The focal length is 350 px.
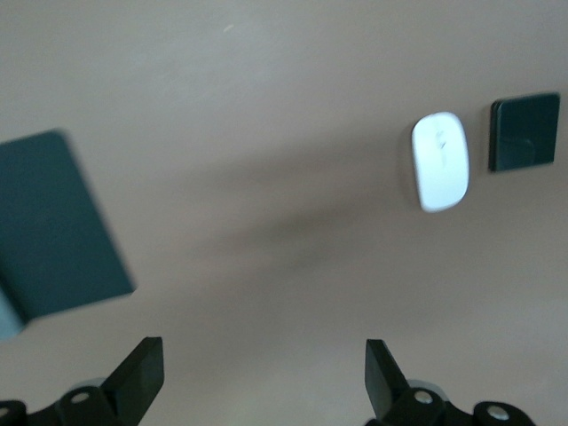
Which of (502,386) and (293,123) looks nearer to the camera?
(293,123)

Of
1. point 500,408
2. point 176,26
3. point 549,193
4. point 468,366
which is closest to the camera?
point 500,408

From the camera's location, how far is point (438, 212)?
0.433 meters

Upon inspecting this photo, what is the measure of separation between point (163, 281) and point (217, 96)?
0.234 meters

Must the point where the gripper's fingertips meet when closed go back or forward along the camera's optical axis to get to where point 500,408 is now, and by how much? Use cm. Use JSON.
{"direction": "back", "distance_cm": 7.0}

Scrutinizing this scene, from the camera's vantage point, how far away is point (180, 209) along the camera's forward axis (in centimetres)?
40.3

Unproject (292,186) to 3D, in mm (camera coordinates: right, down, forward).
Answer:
(7, -35, 407)

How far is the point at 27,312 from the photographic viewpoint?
1.388ft

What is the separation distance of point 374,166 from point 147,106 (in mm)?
262

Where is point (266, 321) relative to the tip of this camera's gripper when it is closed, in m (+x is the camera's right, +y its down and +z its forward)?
(-0.017, 0.078, 0.296)

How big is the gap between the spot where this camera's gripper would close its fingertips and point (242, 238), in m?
0.263

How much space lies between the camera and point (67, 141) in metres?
0.368

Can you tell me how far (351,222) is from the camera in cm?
42.8

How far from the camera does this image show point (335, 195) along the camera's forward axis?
0.415m

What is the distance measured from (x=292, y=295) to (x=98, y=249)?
24.4cm

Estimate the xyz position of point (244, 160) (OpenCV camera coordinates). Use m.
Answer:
(-0.048, -0.065, 0.393)

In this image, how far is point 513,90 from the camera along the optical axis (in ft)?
1.290

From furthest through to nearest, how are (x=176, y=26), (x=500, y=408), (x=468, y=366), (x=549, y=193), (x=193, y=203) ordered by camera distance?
(x=468, y=366)
(x=549, y=193)
(x=193, y=203)
(x=176, y=26)
(x=500, y=408)

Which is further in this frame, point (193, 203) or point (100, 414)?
point (193, 203)

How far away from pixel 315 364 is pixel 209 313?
0.169 metres

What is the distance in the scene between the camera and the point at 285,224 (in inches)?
16.58

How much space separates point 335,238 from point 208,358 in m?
0.240

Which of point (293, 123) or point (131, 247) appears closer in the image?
point (293, 123)

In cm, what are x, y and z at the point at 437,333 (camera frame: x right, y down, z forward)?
(21.6, 16.7, 49.2)

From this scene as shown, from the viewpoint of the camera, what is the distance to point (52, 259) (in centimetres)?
40.6

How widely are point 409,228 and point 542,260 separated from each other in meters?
0.203

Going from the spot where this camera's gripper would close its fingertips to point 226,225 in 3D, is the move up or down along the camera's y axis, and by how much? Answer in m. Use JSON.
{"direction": "up", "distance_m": 0.051}
